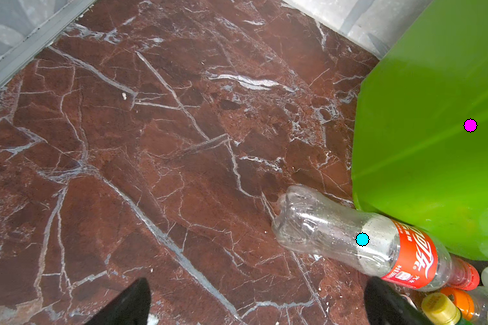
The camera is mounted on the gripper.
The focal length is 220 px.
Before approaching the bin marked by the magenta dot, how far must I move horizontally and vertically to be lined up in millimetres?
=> right: 158 mm, then up: 42 mm
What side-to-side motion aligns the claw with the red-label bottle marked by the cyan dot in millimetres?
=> right: 104 mm
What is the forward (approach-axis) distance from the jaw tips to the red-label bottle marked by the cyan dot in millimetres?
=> about 99 mm
